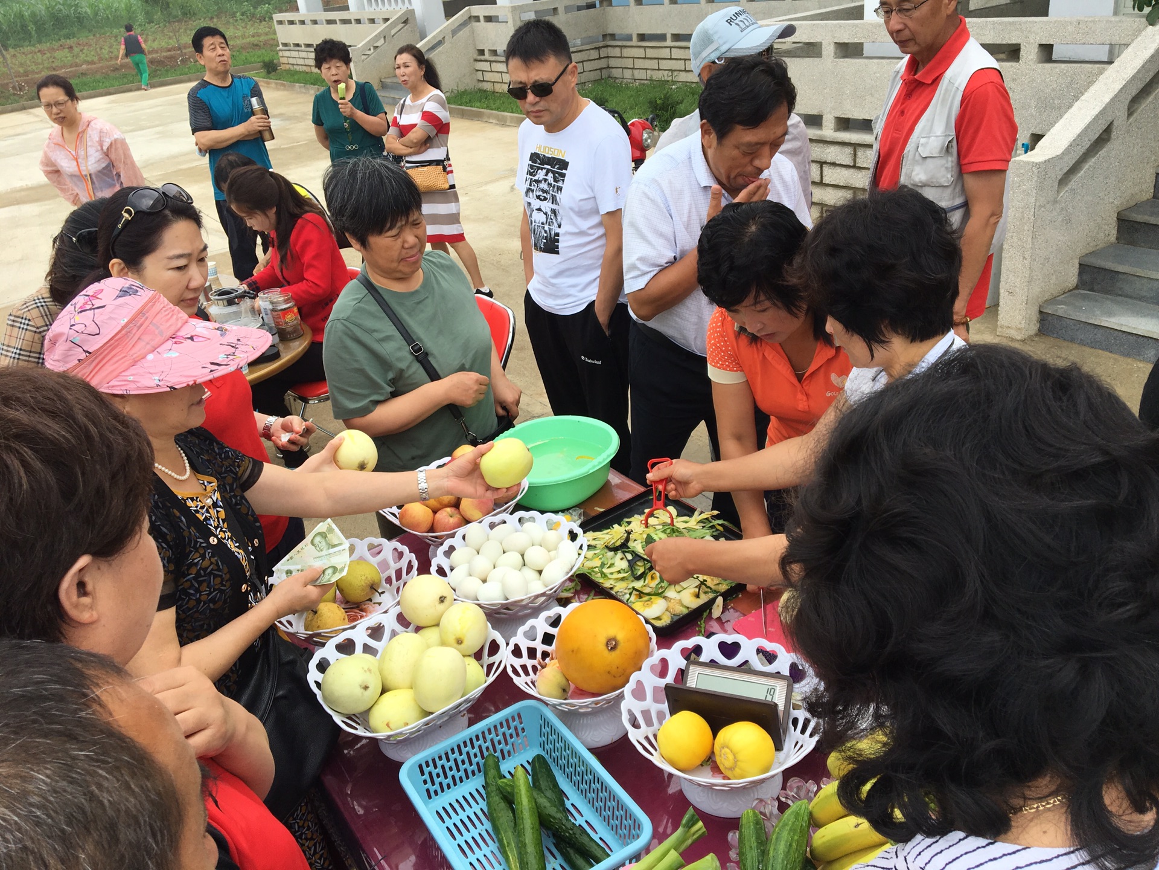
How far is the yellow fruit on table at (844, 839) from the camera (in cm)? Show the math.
Edge pixels: (811, 858), (883, 836)
Actual size: about 13.0 cm
Apparent size = sqrt((883 - 811)^2 + (858 - 836)^2) = 75 px
Focal length: about 800 px
Depth = focal length * actual size / apparent size = 800 * 13.0 / 75 = 138.7 cm
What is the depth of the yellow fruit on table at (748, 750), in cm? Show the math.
Edge pixels: (713, 751), (775, 751)
Actual size: about 11.5 cm
Apparent size = 775 - 713 = 62 px
Depth = focal length * actual size / apparent size = 800 * 11.5 / 62 = 148.4 cm
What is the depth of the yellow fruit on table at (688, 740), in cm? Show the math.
Edge pixels: (685, 710), (685, 770)
Actual size: about 11.5 cm
Apparent size = 770 - 710 = 60 px
Depth = focal length * actual size / apparent size = 800 * 11.5 / 60 = 153.3 cm
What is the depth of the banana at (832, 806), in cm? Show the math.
Edge pixels: (811, 822), (843, 807)
Actual size: about 6.5 cm
Apparent size = sqrt((843 - 811)^2 + (822 - 807)^2) = 35 px
Depth = focal length * actual size / apparent size = 800 * 6.5 / 35 = 148.6 cm
